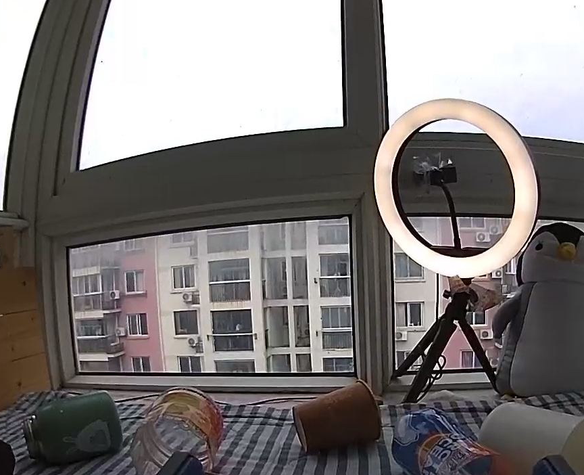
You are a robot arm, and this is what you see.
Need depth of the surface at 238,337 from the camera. about 0.801 m
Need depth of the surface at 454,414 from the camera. about 0.490 m
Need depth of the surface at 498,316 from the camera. about 0.619 m
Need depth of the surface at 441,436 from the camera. about 0.294 m
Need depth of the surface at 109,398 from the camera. about 0.457 m
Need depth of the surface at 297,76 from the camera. about 0.778 m
